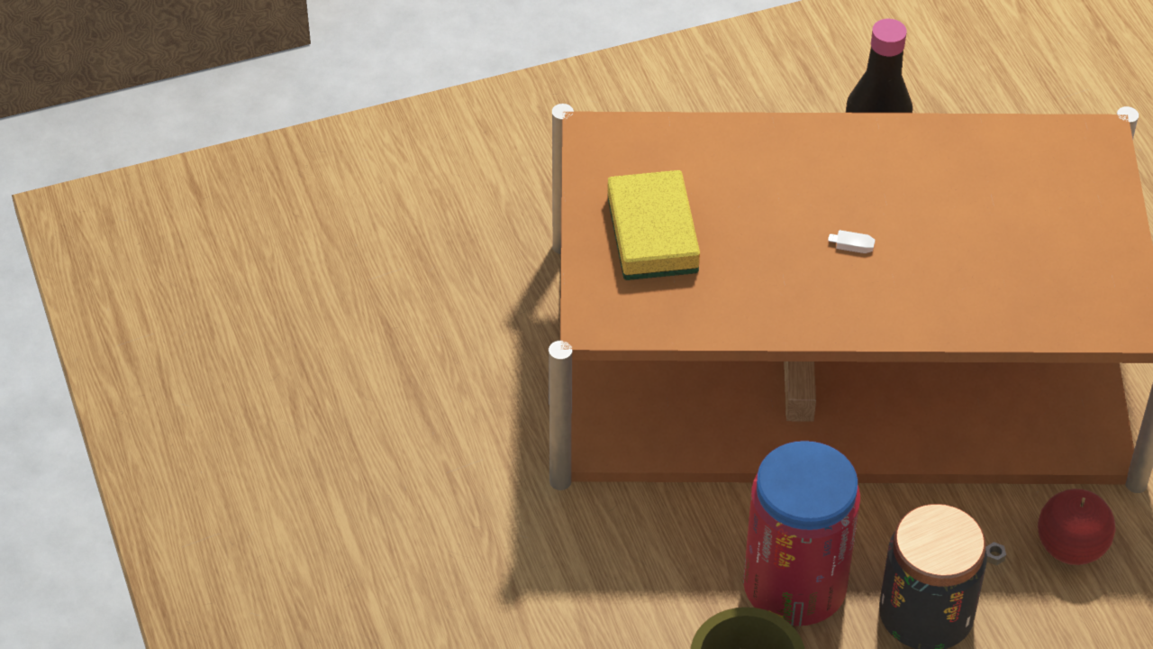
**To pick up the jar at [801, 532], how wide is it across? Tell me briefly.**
0.3 ft wide.

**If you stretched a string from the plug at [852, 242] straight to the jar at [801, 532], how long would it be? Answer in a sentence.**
I'd say 0.9 ft.

